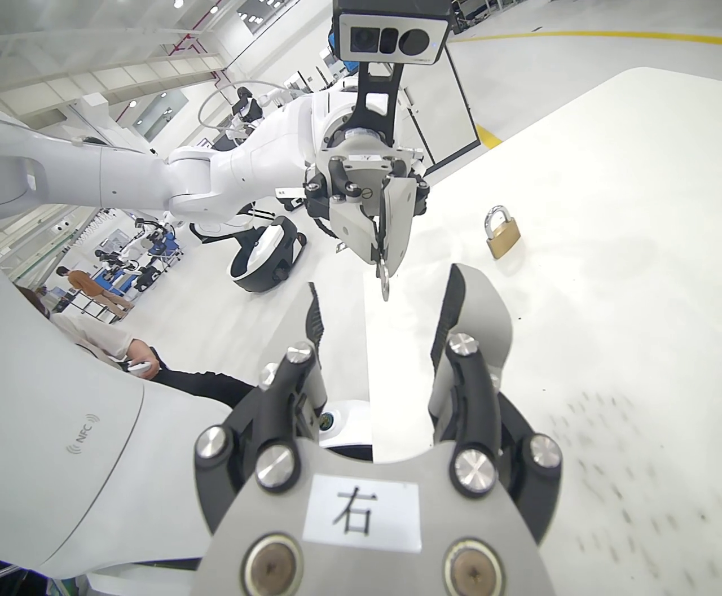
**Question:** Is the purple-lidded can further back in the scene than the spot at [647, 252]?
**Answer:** This photo doesn't show any purple-lidded can.

